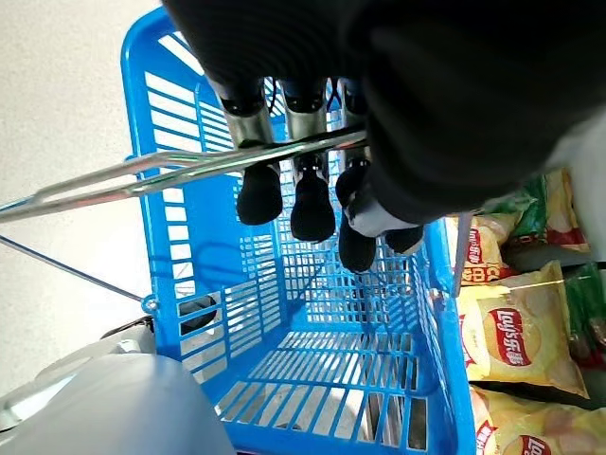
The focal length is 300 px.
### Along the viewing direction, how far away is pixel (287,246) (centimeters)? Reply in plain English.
From where the picture was taken, pixel (287,246) is about 50.7 cm away.

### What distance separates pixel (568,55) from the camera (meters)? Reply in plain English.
Relative to the camera, pixel (568,55) sits at a depth of 0.043 m.

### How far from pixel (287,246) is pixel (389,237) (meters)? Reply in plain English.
The vector from pixel (389,237) to pixel (287,246) has a length of 0.374 m.

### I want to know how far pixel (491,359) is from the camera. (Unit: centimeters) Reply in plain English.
Seen from the camera, pixel (491,359) lies at a depth of 47.0 cm.

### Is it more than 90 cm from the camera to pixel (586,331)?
nope

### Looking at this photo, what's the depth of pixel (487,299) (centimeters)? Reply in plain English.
Pixel (487,299) has a depth from the camera of 49.9 cm.

